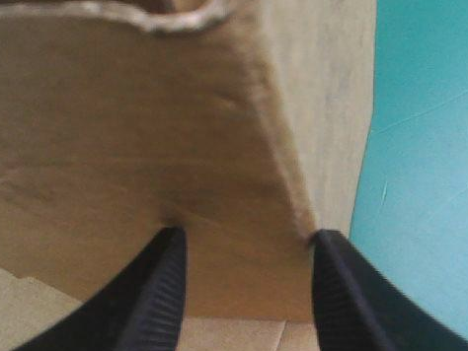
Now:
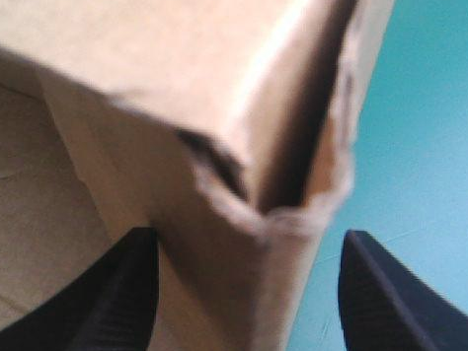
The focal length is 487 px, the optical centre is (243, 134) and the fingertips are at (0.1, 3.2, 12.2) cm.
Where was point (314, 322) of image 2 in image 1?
[374, 188]
